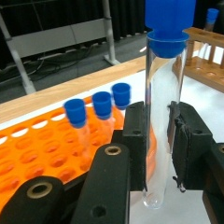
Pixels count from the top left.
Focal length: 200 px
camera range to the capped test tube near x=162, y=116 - 0.072 m
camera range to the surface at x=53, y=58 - 2.107 m
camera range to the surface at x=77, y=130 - 0.167 m
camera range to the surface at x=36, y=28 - 1.806 m
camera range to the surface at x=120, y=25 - 2.291 m
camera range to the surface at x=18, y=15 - 1.697 m
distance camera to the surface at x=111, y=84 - 0.403 m
